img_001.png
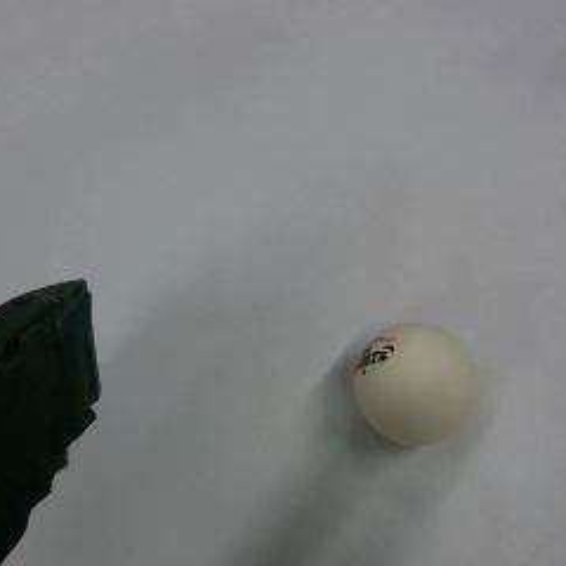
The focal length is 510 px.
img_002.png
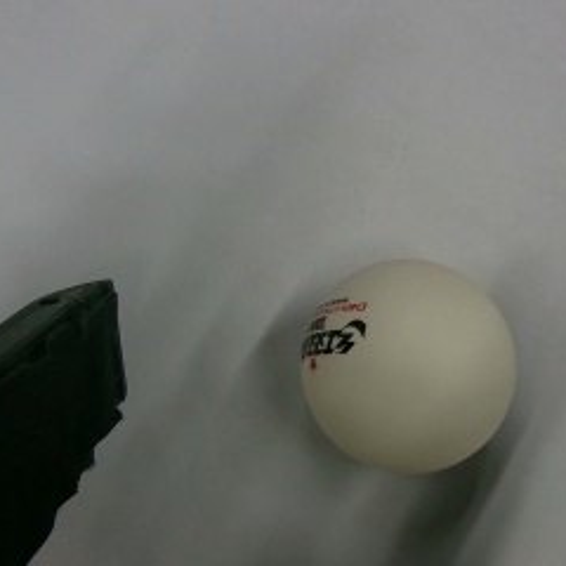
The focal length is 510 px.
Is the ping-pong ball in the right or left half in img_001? Right.
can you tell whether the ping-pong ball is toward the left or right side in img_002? Right.
